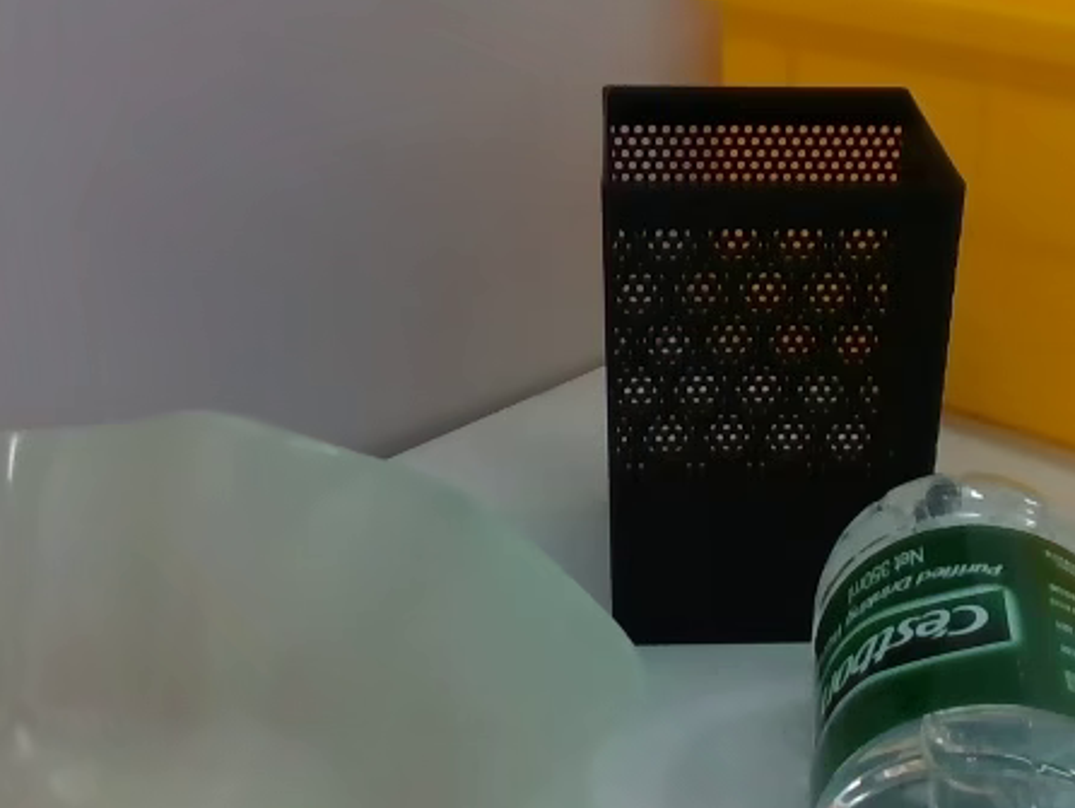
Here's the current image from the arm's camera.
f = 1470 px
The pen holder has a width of 69 millimeters.
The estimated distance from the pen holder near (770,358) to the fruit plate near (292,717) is 121 millimeters.
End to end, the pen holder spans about 129 millimeters.
